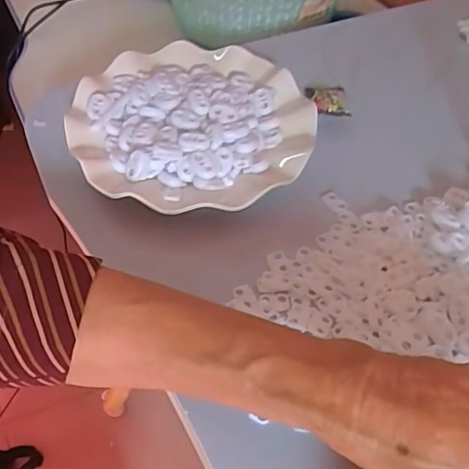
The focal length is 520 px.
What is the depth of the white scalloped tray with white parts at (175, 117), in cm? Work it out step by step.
Endpoints: (63, 126), (317, 126)
True size: about 18.8 cm
Apparent size = 317 - 63 = 254 px
Depth = focal length * true size / apparent size = 520 * 18.8 / 254 = 38.5 cm
